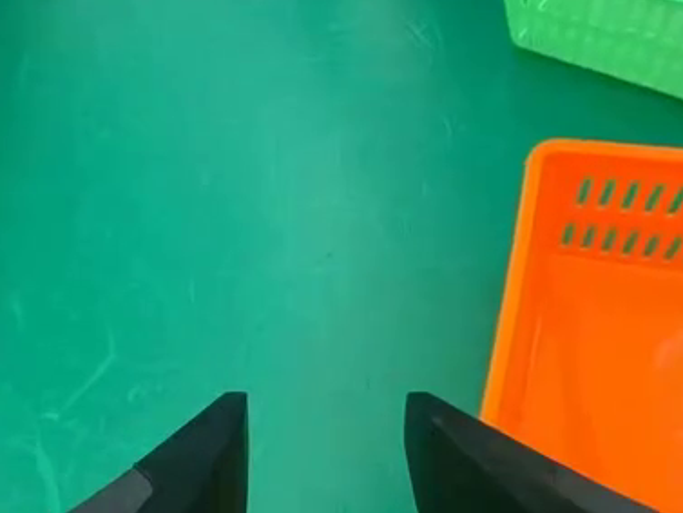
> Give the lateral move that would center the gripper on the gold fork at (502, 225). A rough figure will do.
I don't see any gold fork in this image.
